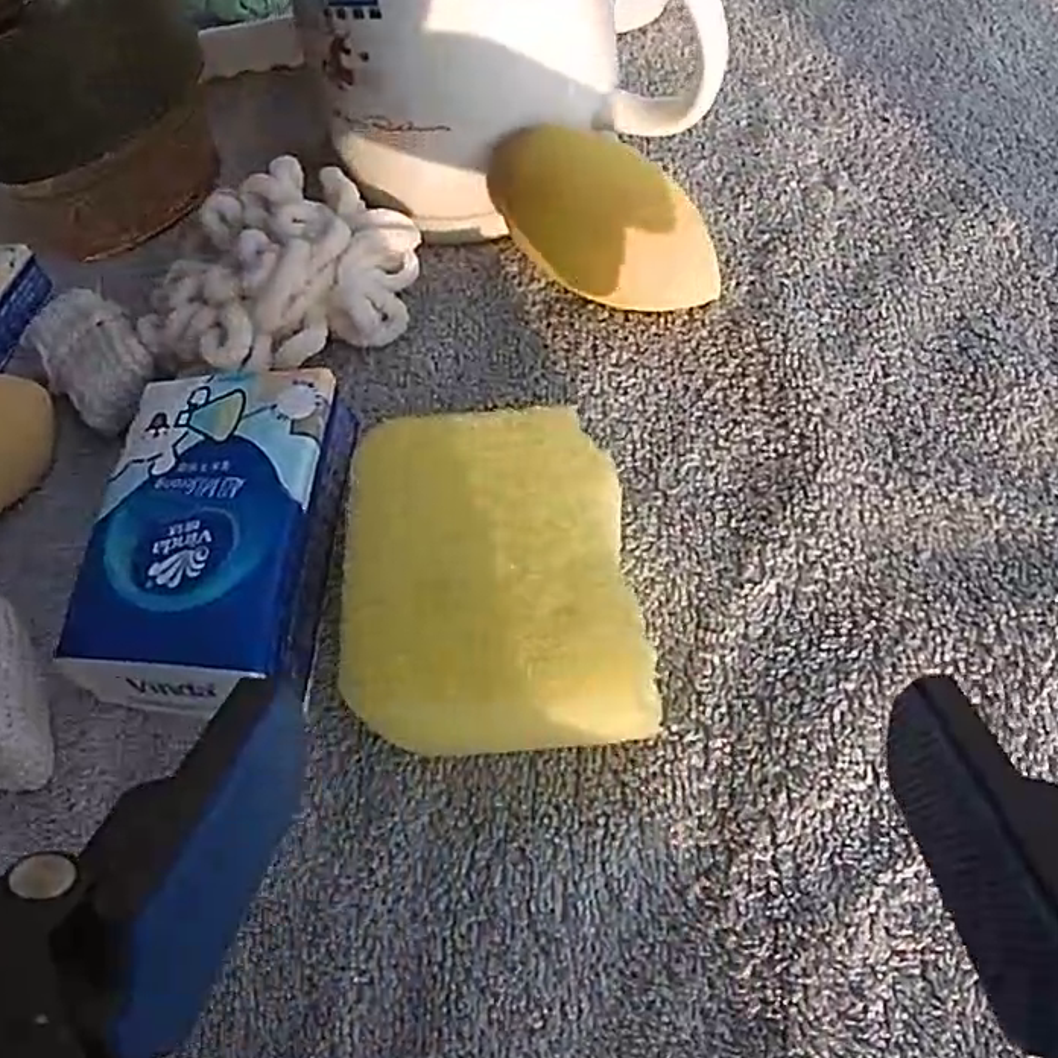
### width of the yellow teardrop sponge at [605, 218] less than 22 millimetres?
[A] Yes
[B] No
[B] No

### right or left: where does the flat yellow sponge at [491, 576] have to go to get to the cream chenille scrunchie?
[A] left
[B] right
[A] left

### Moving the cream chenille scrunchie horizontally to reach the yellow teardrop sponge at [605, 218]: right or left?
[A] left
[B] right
[B] right

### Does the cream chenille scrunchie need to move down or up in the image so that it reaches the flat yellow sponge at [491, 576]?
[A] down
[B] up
[A] down

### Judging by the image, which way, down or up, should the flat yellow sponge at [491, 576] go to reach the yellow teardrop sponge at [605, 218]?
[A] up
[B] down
[A] up

